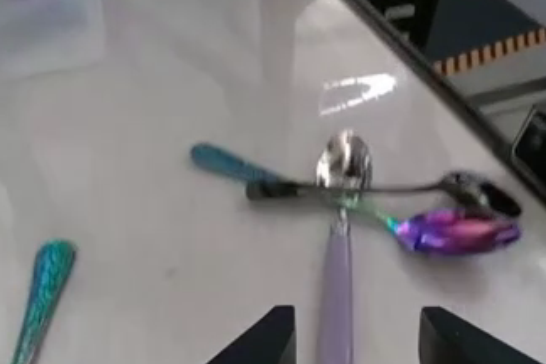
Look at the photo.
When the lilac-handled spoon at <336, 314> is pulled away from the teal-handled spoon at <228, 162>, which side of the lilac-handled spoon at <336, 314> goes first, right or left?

right

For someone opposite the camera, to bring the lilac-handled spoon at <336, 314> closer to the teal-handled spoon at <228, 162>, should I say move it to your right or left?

right

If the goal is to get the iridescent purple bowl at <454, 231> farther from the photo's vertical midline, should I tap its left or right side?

left

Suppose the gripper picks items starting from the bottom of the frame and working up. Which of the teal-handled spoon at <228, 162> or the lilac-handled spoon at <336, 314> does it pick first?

the lilac-handled spoon

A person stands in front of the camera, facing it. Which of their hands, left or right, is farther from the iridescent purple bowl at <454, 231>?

right

